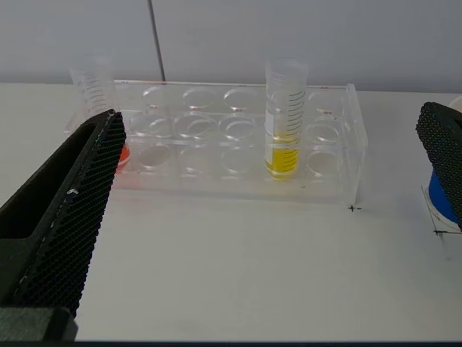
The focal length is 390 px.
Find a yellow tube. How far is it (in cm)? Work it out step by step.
Position in the image: (285, 117)
Opposite edges: (265, 119), (302, 119)
Size in pixels = 302 - 265 = 37 px
Real size ~ 2.8 cm
Distance from the camera = focal length * real size / size in pixels = 390 * 2.8 / 37 = 29.5 cm
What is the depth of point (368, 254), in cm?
30.1
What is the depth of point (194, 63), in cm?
47.7
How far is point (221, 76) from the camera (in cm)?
48.5
